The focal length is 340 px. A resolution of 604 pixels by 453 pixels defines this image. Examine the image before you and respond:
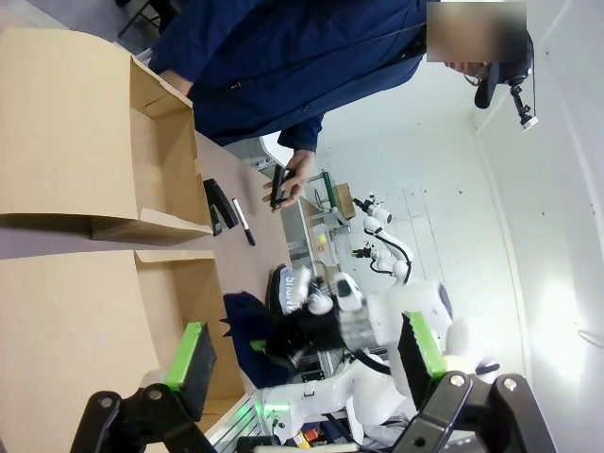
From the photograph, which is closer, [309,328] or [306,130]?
[309,328]

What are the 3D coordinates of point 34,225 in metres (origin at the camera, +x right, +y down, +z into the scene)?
(-0.289, -0.007, 0.290)

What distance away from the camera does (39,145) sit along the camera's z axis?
249 mm

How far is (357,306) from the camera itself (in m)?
0.535

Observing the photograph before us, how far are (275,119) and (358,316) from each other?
0.524 metres

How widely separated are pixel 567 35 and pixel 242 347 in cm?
273.0

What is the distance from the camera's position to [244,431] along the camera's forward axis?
0.782m

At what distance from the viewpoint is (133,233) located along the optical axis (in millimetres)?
423

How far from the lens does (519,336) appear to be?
9.974 feet

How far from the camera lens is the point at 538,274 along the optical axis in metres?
2.691

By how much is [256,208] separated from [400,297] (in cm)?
60.3

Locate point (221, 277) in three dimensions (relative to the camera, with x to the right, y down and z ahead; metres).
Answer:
(-0.167, 0.096, 0.692)

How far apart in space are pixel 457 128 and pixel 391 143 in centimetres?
81.9

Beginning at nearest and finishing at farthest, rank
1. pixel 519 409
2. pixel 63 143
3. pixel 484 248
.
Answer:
pixel 519 409 → pixel 63 143 → pixel 484 248

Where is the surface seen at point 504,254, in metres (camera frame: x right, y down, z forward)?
(2.177, 0.245, 3.233)

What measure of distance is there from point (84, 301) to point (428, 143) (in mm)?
3923

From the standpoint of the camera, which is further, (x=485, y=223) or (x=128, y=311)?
(x=485, y=223)

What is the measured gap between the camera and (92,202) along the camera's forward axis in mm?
299

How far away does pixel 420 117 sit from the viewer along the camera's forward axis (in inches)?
137.91

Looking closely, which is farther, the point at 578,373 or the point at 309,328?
the point at 578,373

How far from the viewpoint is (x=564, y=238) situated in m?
2.227

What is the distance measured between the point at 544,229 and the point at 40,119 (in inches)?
130.60

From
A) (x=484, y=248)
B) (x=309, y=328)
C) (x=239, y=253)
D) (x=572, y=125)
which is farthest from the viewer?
(x=484, y=248)
